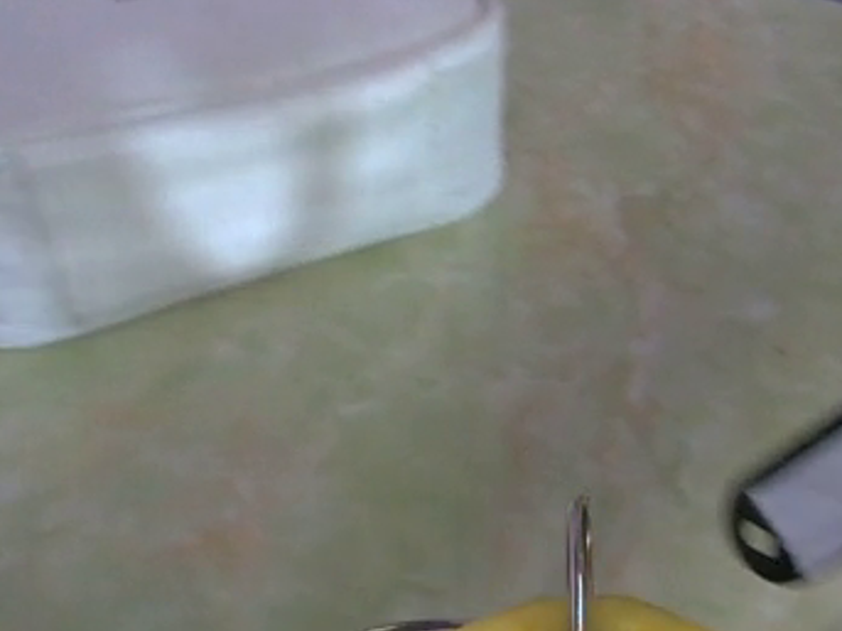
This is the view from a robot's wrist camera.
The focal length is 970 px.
Question: I need the distance from the fingertips to the white box at x=116, y=96.
Answer: 31.6 cm

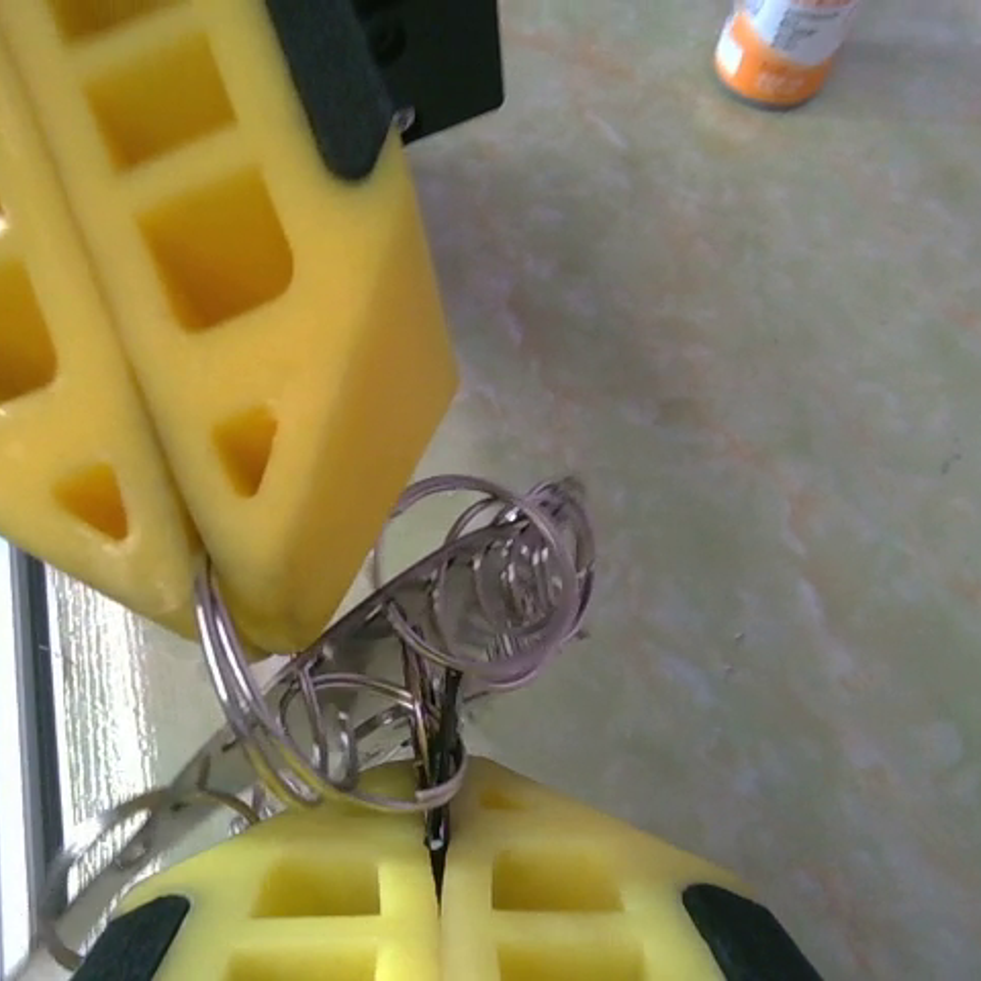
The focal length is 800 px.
Question: I need the distance from the fingertips to the vial at x=775, y=50.
Answer: 38.1 cm

